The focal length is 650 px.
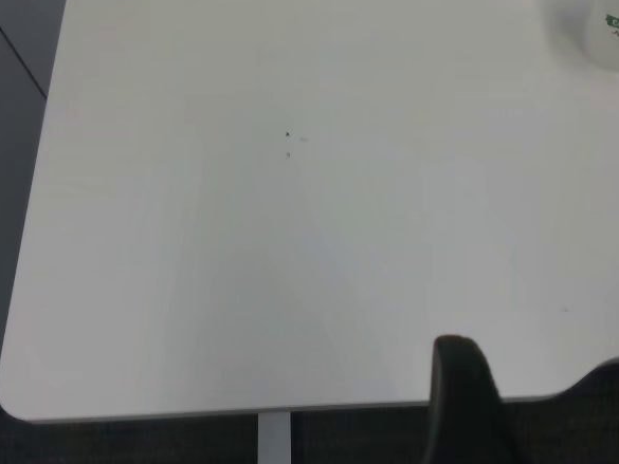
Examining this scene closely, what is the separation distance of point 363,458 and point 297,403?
2.511ft

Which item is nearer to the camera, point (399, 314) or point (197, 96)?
point (399, 314)

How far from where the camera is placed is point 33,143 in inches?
40.30

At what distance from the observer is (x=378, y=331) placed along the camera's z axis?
481mm

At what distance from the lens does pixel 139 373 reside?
47.9cm

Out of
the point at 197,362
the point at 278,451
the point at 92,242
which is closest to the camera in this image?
the point at 197,362

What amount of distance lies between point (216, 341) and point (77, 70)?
0.970ft

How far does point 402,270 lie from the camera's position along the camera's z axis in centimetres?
50.1

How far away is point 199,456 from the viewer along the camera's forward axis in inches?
47.56

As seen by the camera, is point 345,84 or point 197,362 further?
point 345,84

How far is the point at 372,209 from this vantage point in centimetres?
52.5

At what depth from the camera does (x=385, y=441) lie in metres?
1.175

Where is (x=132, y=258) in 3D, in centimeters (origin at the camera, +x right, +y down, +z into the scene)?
(-14.0, 2.1, 51.9)

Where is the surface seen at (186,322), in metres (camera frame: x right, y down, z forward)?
(-0.093, 0.069, 0.493)

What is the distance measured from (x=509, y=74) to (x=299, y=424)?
32.26 inches

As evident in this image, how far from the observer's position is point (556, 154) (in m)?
0.536

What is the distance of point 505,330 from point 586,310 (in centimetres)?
6.3

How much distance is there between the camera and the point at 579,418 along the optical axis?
1150 millimetres

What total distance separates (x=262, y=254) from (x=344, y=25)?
241 mm

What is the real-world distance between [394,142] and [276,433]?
0.781 meters

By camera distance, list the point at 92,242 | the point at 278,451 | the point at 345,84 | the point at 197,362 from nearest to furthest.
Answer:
the point at 197,362, the point at 92,242, the point at 345,84, the point at 278,451

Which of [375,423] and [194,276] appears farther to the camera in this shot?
[375,423]

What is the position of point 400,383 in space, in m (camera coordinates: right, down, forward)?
(0.065, 0.109, 0.464)
